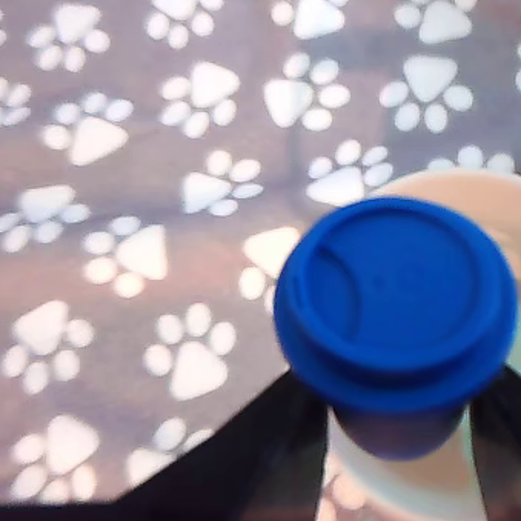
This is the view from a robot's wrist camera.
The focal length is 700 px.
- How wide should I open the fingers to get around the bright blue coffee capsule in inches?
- 1.2 inches
